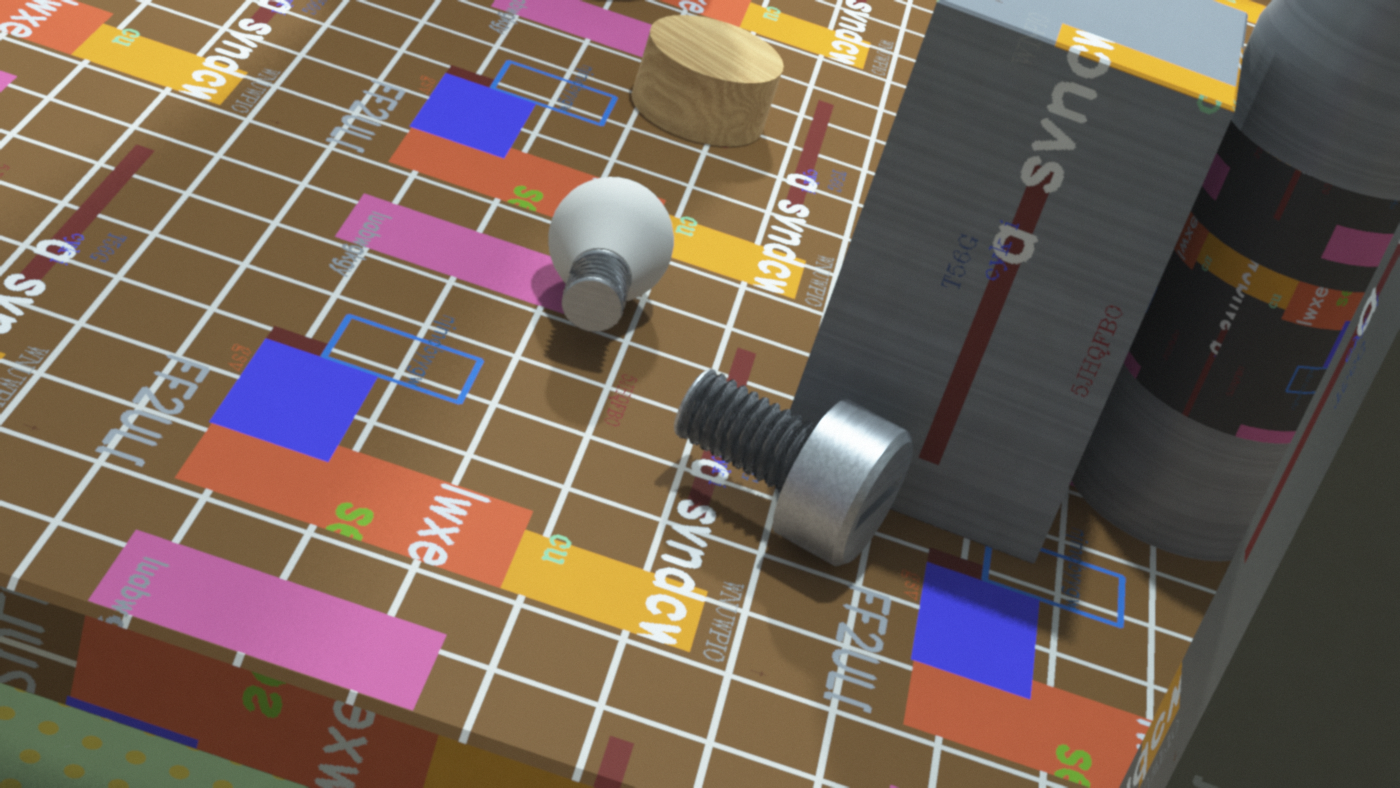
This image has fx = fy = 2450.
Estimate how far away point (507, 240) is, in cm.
70.1
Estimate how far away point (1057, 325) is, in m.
0.603
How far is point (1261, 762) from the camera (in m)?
0.507
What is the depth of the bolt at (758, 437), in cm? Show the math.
Real size ≈ 5.8 cm
Edges: (684, 398), (889, 508)
Size in pixels = sqrt((889 - 684)^2 + (508 - 398)^2) = 233 px
Distance = focal length * real size / size in pixels = 2450 * 5.8 / 233 = 61.0 cm
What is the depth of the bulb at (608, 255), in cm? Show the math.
Real size ≈ 3.4 cm
Edges: (559, 204), (645, 292)
Size in pixels = sqrt((645 - 559)^2 + (292 - 204)^2) = 123 px
Distance = focal length * real size / size in pixels = 2450 * 3.4 / 123 = 67.7 cm
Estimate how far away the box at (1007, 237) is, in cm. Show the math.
Real size ≈ 7.3 cm
Edges: (870, 185), (1153, 293)
Size in pixels = sqrt((1153 - 870)^2 + (293 - 185)^2) = 303 px
Distance = focal length * real size / size in pixels = 2450 * 7.3 / 303 = 59.0 cm
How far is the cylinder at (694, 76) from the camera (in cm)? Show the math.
Real size ≈ 4.4 cm
Edges: (641, 61), (772, 100)
Size in pixels = sqrt((772 - 641)^2 + (100 - 61)^2) = 137 px
Distance = focal length * real size / size in pixels = 2450 * 4.4 / 137 = 78.7 cm
